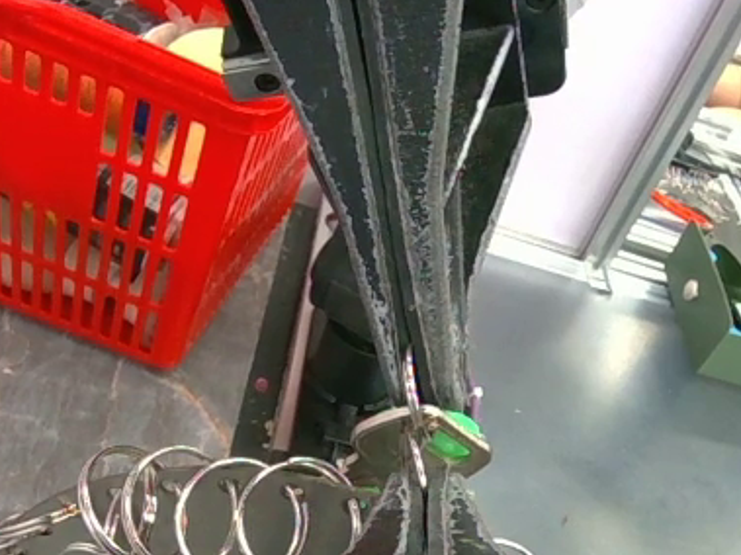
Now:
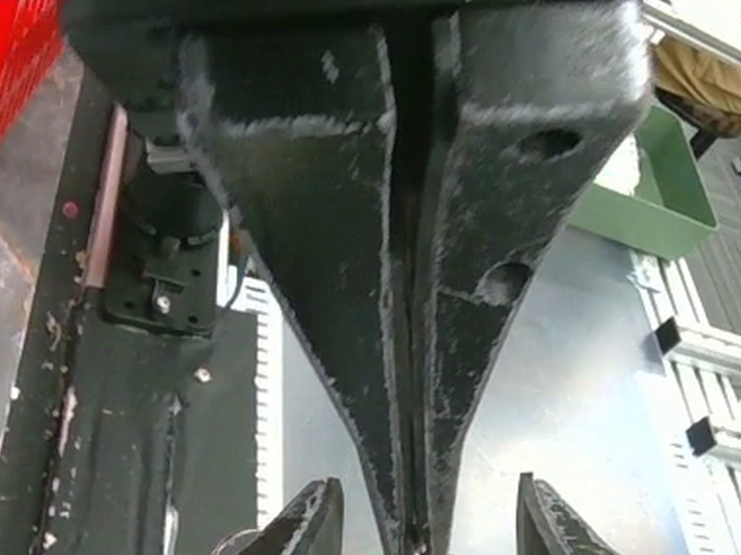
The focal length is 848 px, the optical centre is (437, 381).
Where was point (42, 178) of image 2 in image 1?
[238, 358]
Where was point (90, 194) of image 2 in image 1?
[279, 372]
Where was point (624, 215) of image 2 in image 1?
out of view
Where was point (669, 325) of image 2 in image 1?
out of view
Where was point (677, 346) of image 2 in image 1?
out of view
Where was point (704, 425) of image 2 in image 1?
out of view
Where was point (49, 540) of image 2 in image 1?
out of view
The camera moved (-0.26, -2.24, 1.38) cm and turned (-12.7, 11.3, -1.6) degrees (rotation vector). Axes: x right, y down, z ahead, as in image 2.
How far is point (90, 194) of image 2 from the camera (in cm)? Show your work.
Match in image 1: (279, 372)
Lens distortion: small
Without the rotation = (279, 372) rotated by (12.7, -11.3, 1.6) degrees = (92, 166)
Shift in y = 166 − 194 = -28 px
Pixels from centre = 166 − 381 = -215 px
Depth = (focal length × move down − pixels from centre × move ahead) / shift = (848 × (-2.24) − (-215) × 1.38) / (-28) = (-1899.52 − (-296.7)) / (-28) = -1602.82 / (-28) = 57.2 cm
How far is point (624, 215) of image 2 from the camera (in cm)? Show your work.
Match in image 1: out of view, so can't triangulate
Estimated depth ≈ 83.5 cm
